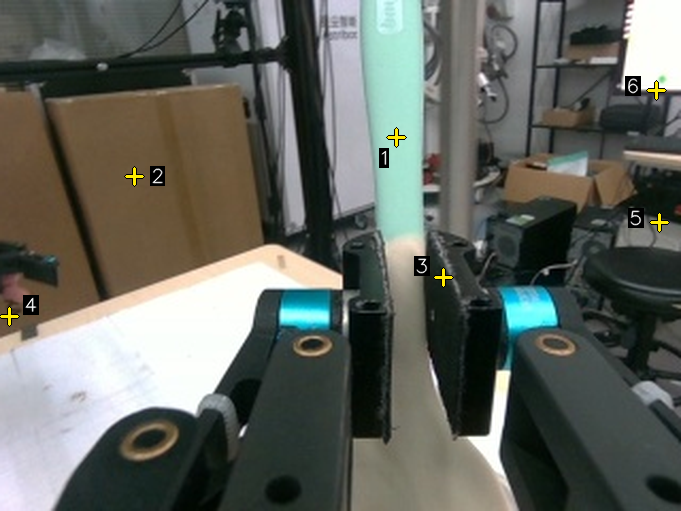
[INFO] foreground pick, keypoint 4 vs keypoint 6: Keypoint 6
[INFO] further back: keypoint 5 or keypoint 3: Keypoint 5
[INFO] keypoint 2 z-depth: 1.9 m
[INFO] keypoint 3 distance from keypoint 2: 2.1 m
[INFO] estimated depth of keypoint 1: 0.1 m
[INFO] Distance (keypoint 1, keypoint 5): 3.1 m
